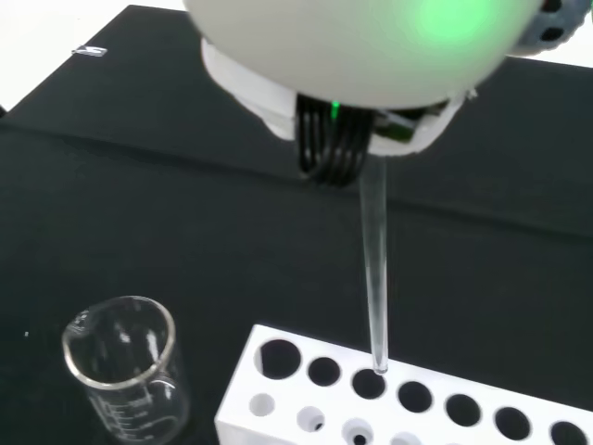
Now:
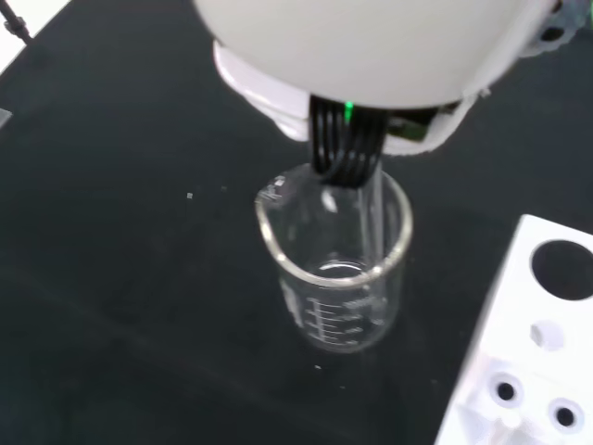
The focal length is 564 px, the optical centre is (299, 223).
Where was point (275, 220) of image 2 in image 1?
[77, 348]
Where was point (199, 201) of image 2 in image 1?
[34, 338]
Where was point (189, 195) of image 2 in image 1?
[26, 333]
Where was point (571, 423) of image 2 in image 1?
out of view
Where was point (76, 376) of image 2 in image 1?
out of view
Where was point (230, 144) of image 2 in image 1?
[64, 289]
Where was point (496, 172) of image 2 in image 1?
[270, 296]
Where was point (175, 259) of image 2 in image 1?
[10, 388]
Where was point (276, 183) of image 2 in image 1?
[82, 316]
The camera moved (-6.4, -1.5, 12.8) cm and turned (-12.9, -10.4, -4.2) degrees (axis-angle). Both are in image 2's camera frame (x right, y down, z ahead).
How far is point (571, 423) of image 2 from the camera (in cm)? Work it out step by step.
Same point in image 1: out of view, so can't triangulate
Depth ≈ 29.1 cm
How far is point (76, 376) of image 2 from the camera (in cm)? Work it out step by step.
Same point in image 1: out of view, so can't triangulate
Depth ≈ 33.3 cm
